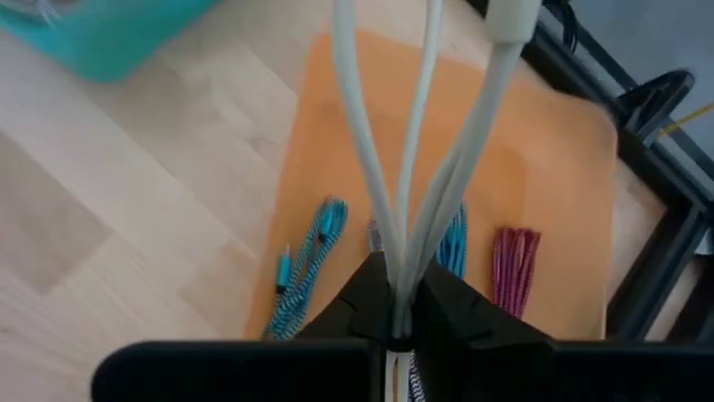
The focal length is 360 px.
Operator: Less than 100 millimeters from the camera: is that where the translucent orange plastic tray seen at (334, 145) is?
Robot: No
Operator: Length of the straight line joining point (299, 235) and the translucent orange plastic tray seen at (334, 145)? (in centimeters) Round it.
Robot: Approximately 6 centimeters
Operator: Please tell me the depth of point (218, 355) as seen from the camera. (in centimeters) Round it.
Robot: Approximately 3 centimeters
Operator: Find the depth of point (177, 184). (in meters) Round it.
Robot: Approximately 0.22 meters
